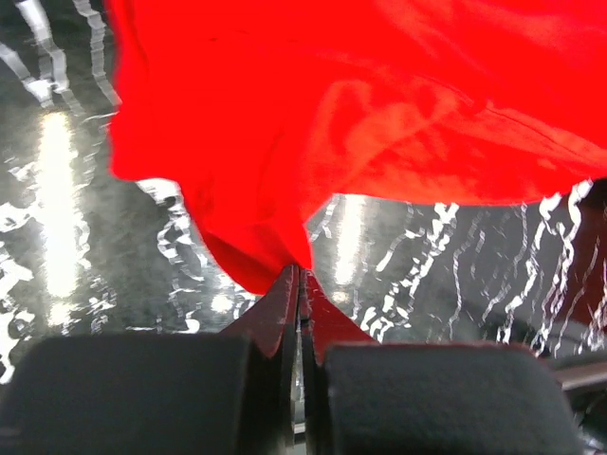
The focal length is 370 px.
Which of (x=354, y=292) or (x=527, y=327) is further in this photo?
(x=527, y=327)

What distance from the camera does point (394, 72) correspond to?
24.0 cm

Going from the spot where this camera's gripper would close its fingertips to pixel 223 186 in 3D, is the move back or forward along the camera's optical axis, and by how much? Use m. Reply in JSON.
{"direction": "forward", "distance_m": 0.067}

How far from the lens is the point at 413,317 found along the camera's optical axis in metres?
0.326

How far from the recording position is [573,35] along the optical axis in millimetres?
279

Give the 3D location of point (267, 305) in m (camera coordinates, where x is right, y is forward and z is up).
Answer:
(-0.010, 0.102, -0.021)

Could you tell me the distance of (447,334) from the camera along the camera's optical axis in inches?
13.75

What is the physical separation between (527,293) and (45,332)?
0.416 metres

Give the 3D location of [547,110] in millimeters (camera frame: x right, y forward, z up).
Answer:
(190, 287, 95)

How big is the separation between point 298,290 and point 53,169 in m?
0.159

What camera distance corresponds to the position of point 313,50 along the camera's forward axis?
8.52 inches

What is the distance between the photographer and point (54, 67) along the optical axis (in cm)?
18.0

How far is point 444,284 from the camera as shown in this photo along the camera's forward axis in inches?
12.93

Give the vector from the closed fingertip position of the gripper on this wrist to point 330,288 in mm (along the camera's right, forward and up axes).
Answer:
(21, 133, -25)

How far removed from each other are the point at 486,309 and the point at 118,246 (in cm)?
32.9

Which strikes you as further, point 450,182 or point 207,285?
point 450,182

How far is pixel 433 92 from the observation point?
252 millimetres

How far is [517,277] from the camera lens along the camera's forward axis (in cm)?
36.4

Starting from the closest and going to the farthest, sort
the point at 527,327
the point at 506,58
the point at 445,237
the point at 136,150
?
the point at 136,150 < the point at 506,58 < the point at 445,237 < the point at 527,327

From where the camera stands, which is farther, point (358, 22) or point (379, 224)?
point (379, 224)

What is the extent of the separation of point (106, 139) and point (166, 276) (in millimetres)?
87

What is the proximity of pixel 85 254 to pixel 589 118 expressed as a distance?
1.260 ft

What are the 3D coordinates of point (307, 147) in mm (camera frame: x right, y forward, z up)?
(2, 220, 50)

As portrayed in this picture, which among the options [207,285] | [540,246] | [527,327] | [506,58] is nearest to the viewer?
[207,285]

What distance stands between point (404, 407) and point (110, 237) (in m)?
0.219

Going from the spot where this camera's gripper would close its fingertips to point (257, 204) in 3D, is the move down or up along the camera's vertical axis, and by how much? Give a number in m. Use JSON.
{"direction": "up", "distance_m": 0.035}

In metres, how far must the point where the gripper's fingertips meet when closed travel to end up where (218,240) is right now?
0.096
